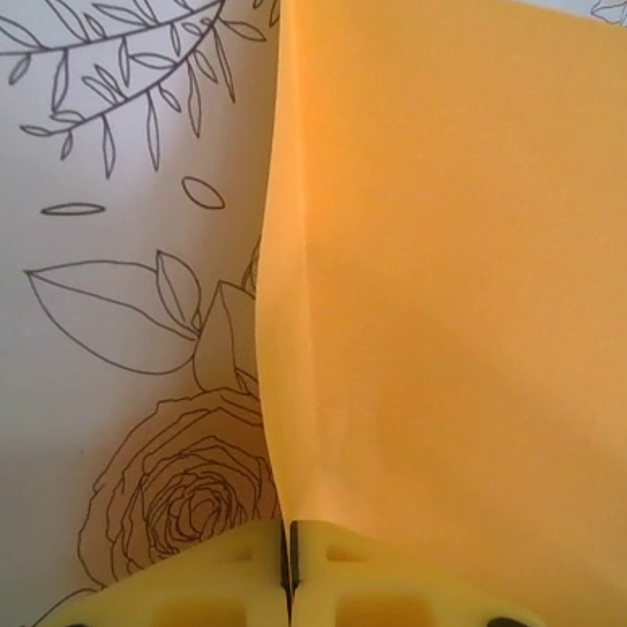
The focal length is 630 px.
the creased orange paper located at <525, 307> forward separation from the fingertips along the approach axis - 33 millimetres
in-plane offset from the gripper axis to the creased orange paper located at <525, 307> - 42 millimetres to the right, 25 millimetres up
